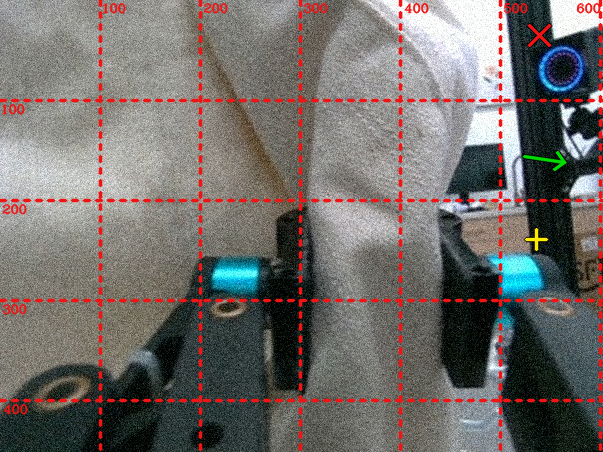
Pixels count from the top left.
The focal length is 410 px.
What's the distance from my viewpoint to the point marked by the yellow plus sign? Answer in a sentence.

It's roughly 1106 millimetres from the lens.

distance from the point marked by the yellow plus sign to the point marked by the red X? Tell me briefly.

Around 539 millimetres.

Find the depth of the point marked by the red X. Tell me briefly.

Around 1009 millimetres.

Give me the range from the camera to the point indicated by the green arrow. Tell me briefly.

1022 millimetres.

